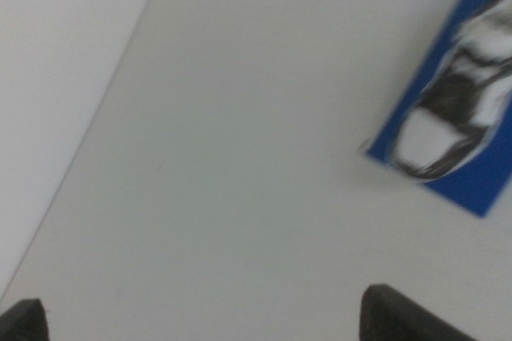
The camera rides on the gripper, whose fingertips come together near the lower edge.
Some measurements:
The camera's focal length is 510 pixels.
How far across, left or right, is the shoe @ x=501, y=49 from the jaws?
Estimate: 185 millimetres right.

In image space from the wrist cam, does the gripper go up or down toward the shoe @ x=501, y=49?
Up, as the camera sees it.

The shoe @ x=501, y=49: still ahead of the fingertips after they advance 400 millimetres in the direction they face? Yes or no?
no

